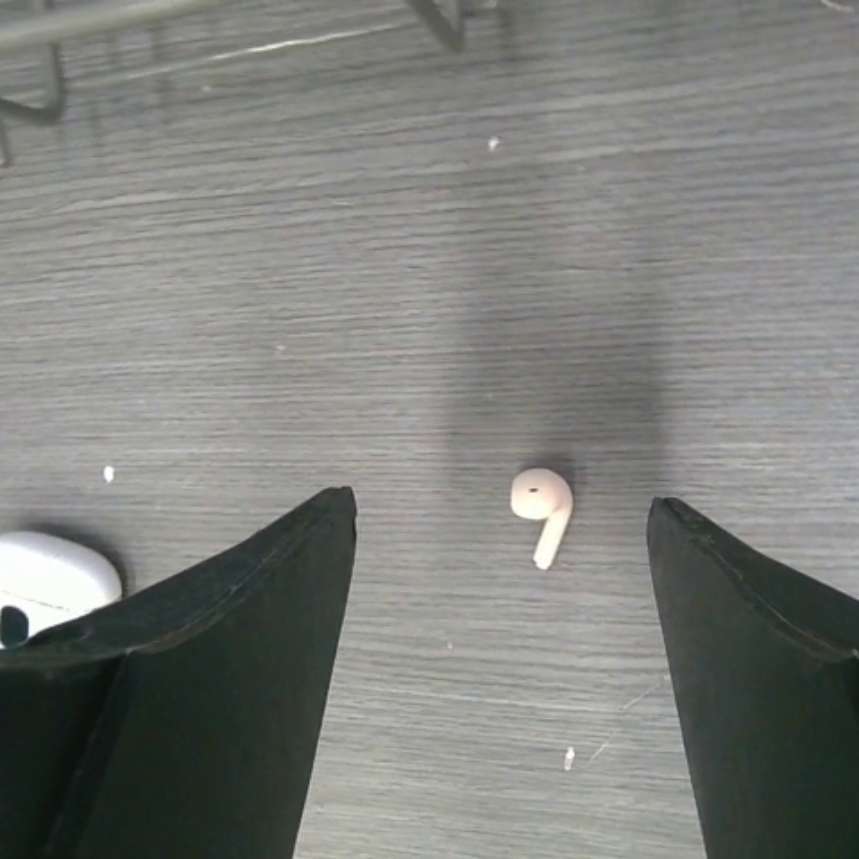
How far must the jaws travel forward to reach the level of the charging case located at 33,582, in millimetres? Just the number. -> 26
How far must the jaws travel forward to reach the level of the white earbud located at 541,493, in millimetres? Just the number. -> 34
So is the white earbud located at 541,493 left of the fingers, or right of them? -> right
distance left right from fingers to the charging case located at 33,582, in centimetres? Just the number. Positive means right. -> -15.7
